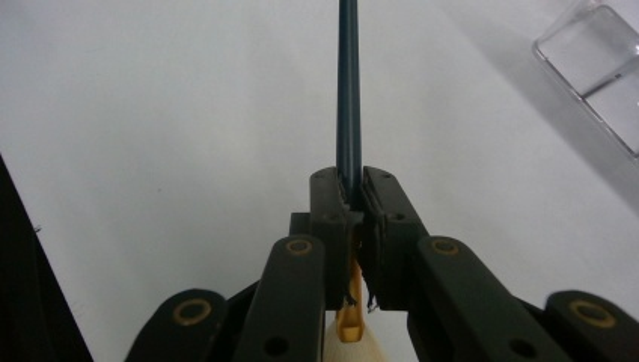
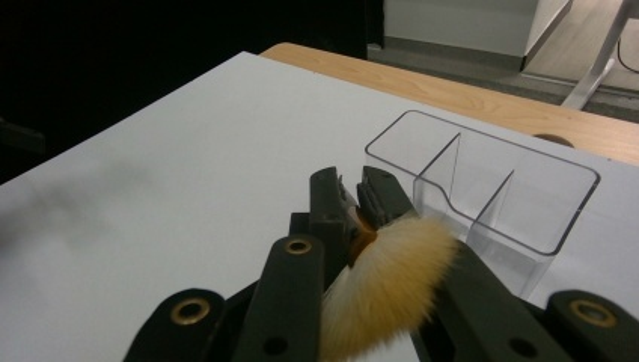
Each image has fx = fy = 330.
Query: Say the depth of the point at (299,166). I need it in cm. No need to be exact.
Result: 39
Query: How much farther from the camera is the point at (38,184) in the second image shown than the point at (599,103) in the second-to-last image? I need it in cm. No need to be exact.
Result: 26
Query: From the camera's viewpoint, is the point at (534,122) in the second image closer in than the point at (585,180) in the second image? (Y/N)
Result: N
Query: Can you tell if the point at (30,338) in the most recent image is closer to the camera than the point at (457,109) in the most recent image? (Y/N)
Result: Y
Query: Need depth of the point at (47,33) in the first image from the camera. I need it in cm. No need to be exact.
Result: 21
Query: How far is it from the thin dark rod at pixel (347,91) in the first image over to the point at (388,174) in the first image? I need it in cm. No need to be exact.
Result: 3
